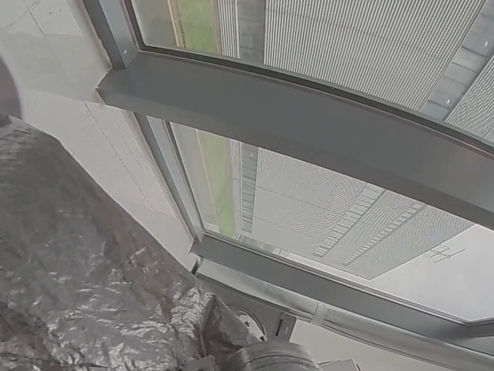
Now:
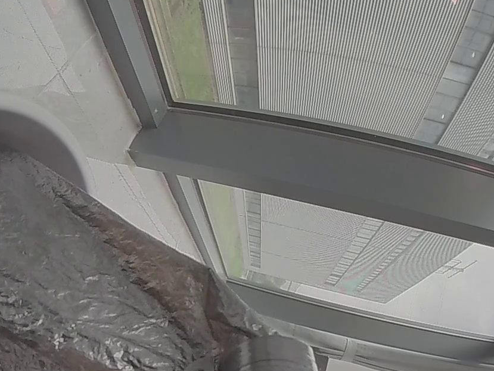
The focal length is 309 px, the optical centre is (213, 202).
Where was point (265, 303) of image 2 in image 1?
[243, 261]
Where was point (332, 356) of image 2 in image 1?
[301, 318]
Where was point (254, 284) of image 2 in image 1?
[234, 241]
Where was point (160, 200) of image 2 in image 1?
[130, 140]
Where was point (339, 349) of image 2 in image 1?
[309, 312]
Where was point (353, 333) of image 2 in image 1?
[327, 298]
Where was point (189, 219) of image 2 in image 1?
[162, 164]
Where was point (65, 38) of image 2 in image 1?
out of view
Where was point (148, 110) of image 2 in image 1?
[117, 51]
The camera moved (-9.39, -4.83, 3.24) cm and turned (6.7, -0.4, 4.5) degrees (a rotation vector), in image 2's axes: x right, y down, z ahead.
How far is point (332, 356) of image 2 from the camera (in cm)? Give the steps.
Match in image 1: (301, 318)
Lens distortion: too large to triangulate
Depth by eye ≈ 204.2 cm
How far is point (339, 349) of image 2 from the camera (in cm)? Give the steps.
Match in image 1: (309, 312)
Lens distortion: too large to triangulate
Depth by eye ≈ 196.9 cm
